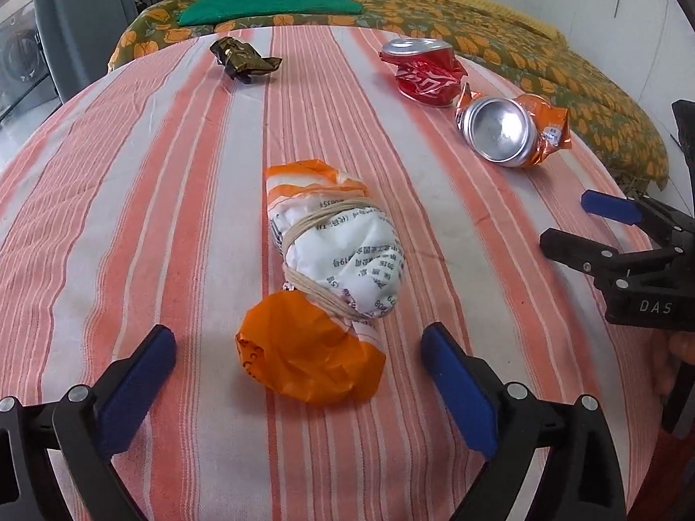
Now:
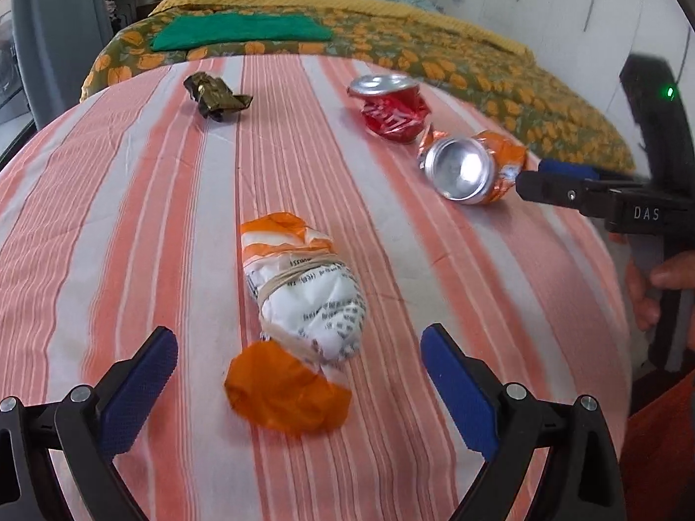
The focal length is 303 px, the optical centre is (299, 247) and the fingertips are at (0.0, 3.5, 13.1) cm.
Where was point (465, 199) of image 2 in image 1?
[506, 161]
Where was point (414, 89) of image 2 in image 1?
[449, 50]
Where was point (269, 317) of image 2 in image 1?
[294, 265]
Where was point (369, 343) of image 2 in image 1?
[406, 304]
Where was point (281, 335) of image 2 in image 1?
[307, 285]
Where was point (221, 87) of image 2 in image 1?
[249, 50]
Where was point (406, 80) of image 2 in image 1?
[440, 42]
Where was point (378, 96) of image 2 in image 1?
[412, 58]
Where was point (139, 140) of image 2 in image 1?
[164, 103]
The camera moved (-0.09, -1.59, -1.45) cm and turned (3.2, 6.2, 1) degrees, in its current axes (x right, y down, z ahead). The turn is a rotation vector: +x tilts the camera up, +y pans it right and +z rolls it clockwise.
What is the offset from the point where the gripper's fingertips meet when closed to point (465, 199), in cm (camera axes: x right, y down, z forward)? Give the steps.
In image 1: (506, 161)
Lens distortion: too large to triangulate
Estimated depth ~ 20.3 cm
Right of the camera ~ 12.6 cm
Down from the camera ~ -3.6 cm
Offset = (right, down, depth) - fingertips = (12.6, -3.6, 20.3) - (0.0, 3.5, 13.1) = (12.6, -7.1, 7.2) cm
Between the fingers? no
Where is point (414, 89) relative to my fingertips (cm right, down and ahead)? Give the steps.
In image 1: (449, 50)
Lens distortion: too large to triangulate
Estimated depth ~ 23.2 cm
Right of the camera ~ 10.4 cm
Down from the camera ~ -14.2 cm
Offset = (right, down, depth) - fingertips = (10.4, -14.2, 23.2) - (0.0, 3.5, 13.1) = (10.4, -17.7, 10.1) cm
Between the fingers? no
